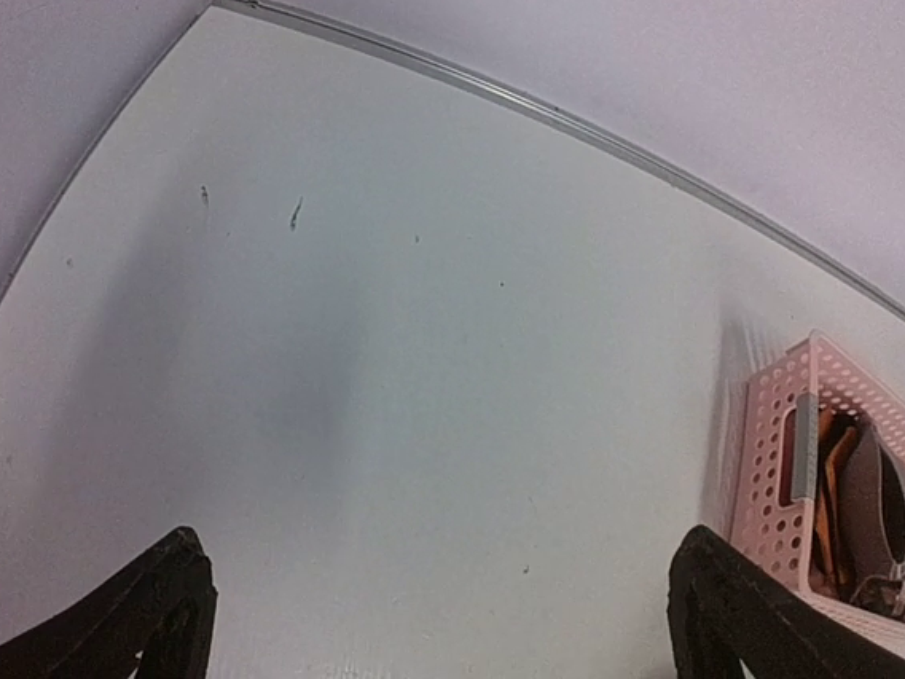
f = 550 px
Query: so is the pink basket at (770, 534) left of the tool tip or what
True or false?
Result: False.
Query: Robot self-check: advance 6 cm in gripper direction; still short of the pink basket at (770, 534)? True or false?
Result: True.
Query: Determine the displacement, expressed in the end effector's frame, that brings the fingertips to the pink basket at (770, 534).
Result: Right by 21.8 cm; down by 18.9 cm; forward by 13.4 cm.
